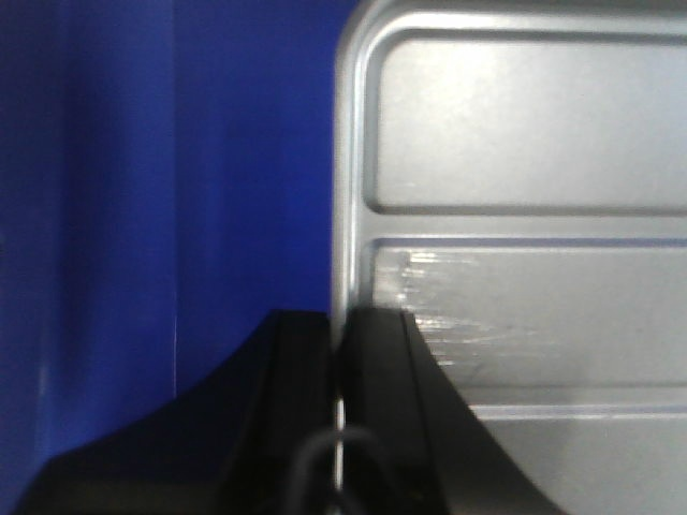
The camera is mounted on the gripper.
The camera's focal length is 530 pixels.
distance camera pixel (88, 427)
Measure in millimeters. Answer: 247 mm
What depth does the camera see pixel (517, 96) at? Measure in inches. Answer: 4.7 in
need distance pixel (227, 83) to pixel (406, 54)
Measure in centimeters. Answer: 18.7 cm
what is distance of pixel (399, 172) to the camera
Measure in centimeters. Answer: 12.0 cm
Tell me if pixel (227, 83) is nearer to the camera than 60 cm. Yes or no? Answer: Yes
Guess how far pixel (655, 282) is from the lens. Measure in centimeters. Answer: 13.3 cm
